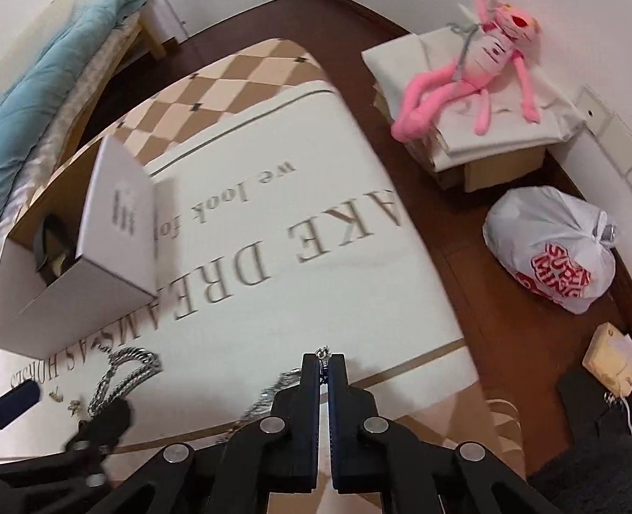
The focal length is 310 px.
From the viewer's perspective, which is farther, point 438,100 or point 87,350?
point 438,100

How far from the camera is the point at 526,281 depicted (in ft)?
1.564

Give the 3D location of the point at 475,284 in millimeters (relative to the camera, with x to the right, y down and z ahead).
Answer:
(321, 51, 567)

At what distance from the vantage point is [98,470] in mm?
82

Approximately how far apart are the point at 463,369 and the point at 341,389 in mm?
74

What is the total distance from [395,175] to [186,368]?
26.59 inches

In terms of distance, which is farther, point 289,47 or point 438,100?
point 438,100

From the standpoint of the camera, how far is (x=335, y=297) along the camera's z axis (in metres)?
0.164

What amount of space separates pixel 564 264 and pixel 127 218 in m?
0.552

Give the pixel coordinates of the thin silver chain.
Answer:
[270, 394]

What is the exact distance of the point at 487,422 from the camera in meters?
0.119

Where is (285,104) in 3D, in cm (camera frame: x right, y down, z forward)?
(-2.7, -13.3, 24.8)

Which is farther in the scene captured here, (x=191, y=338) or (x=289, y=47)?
(x=289, y=47)

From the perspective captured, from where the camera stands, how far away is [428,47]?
604 millimetres

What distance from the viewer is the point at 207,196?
222 mm

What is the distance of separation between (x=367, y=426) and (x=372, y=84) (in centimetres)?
105.6

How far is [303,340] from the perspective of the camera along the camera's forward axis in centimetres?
15.9

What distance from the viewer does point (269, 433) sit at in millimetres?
72
